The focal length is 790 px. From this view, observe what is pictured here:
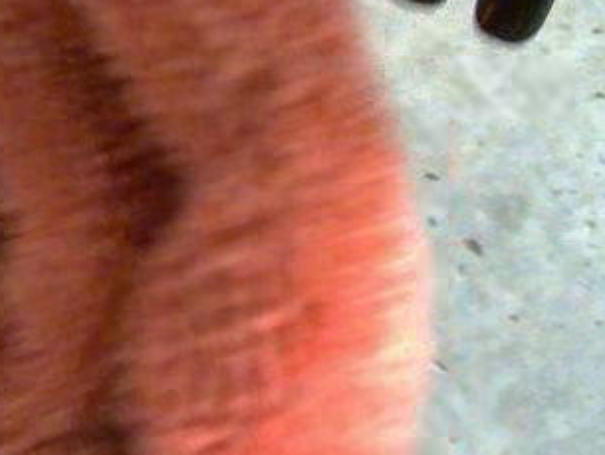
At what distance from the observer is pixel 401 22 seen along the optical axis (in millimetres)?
519

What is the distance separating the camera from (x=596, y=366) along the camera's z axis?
0.540 meters

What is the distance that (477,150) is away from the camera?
0.527 metres

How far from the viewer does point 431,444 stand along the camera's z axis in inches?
21.02

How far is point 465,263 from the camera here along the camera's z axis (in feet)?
1.737

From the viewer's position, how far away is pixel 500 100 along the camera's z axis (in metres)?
0.526

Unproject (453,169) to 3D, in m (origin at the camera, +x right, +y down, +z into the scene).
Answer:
(0.096, -0.038, 0.526)

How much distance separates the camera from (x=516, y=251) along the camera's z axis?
0.532 metres

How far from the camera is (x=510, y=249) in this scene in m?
0.532

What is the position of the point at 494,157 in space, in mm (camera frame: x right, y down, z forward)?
(122, -45, 528)

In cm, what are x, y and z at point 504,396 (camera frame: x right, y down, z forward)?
(13.0, 11.0, 53.6)

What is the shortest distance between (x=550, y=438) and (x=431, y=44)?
26.8cm

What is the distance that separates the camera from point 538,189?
0.531 metres
